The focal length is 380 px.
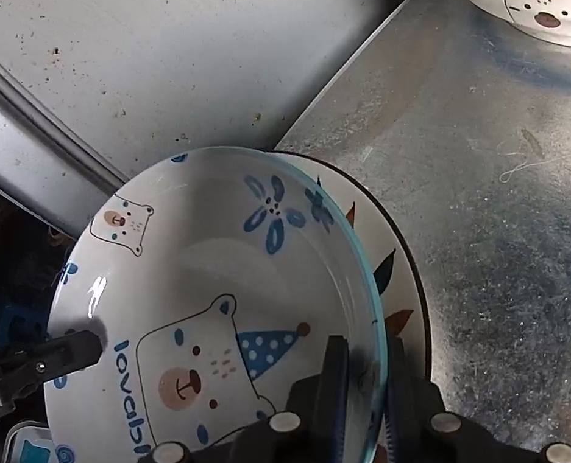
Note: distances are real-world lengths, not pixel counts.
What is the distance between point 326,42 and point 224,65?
0.100m

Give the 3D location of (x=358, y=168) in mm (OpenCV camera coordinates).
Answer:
(37, -33, 191)

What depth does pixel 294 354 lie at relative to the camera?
0.136 metres

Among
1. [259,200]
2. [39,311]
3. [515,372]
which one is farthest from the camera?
[39,311]

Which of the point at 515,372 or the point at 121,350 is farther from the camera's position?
the point at 121,350

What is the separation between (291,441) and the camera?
7.2 centimetres

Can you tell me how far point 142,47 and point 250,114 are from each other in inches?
3.95

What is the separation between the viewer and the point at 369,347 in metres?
0.103

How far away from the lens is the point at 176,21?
20.0cm

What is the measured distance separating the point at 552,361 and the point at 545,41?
19.5 centimetres

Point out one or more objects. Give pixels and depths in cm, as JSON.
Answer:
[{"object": "leaf-patterned plate", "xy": [396, 301], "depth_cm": 11.7}]

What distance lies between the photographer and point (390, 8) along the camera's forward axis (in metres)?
0.316

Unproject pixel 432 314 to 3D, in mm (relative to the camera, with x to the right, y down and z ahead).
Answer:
(58, 33, 139)

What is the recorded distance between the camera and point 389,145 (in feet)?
0.618

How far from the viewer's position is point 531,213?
0.444 feet

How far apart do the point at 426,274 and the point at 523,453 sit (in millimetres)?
95

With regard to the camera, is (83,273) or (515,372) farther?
(83,273)

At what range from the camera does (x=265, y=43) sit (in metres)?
0.250
